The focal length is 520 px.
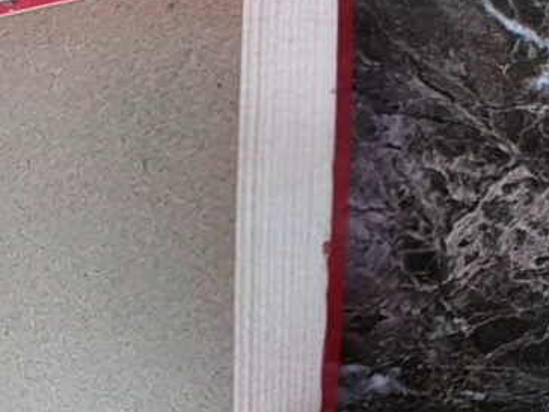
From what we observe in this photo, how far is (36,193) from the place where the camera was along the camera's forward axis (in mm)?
112

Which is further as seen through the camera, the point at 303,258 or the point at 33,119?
the point at 33,119

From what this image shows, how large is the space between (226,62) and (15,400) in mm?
100

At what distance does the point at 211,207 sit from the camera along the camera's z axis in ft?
0.331

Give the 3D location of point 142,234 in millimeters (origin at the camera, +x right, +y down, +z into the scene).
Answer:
(-27, 6, 105)

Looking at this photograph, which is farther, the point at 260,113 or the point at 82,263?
the point at 82,263

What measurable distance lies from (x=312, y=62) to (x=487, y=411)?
0.075m

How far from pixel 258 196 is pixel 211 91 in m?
0.026

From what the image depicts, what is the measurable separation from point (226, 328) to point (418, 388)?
0.040 m

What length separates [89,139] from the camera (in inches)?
4.23

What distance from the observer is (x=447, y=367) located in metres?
0.095

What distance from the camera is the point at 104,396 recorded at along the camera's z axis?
0.109 meters

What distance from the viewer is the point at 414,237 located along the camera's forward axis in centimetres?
9.5

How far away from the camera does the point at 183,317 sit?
10.4 centimetres

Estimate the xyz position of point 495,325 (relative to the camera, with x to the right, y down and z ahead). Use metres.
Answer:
(0.043, 0.023, 0.092)

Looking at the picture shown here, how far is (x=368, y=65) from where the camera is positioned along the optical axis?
9.6 centimetres

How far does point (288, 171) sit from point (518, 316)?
0.171 feet

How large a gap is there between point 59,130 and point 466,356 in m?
0.099

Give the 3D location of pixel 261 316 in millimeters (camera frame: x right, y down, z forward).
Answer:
(-2, 19, 88)

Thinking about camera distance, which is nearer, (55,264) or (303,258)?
(303,258)

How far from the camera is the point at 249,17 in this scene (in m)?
0.088
